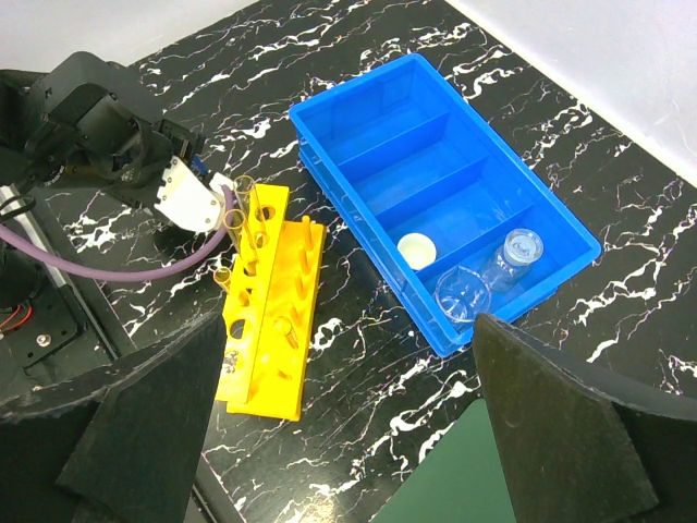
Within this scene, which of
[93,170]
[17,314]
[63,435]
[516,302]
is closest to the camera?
[63,435]

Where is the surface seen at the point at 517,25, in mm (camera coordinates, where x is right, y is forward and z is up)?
(262, 670, 382)

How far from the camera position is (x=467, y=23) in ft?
2.33

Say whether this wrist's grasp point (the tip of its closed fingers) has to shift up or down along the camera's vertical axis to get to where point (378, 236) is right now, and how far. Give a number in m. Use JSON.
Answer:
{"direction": "up", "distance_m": 0.050}

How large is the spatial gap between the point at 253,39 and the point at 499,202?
47.4 centimetres

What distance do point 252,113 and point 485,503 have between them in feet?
1.90

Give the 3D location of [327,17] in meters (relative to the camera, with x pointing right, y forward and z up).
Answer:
(-0.043, 0.713, 0.418)

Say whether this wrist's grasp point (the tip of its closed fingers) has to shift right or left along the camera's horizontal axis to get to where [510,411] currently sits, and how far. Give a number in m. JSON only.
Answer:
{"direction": "right", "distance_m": 0.044}

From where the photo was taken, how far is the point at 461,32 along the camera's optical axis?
0.70 meters

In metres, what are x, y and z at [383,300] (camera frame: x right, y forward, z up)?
(0.037, 0.512, -0.041)

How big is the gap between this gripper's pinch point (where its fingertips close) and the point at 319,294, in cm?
36.7

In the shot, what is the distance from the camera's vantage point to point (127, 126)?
1.114 ft

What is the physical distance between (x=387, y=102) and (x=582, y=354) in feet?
1.34

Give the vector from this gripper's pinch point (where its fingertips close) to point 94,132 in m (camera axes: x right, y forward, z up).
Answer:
(-0.202, 0.184, 0.125)

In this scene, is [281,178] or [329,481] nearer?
[329,481]

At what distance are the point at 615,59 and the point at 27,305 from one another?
818mm

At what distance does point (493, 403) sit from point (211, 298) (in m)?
0.44

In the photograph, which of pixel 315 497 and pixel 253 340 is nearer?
pixel 253 340

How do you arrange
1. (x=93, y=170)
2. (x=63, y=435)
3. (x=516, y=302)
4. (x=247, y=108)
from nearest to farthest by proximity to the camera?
(x=63, y=435), (x=93, y=170), (x=516, y=302), (x=247, y=108)

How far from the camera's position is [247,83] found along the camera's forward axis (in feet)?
2.13

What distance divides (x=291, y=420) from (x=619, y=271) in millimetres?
435

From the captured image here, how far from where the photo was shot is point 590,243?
0.45 m

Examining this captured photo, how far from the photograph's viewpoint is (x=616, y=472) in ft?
0.23

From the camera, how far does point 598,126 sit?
2.048 ft

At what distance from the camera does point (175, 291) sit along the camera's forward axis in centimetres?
51.4

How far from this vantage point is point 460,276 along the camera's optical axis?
17.88 inches

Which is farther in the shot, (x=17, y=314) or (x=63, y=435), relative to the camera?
(x=17, y=314)
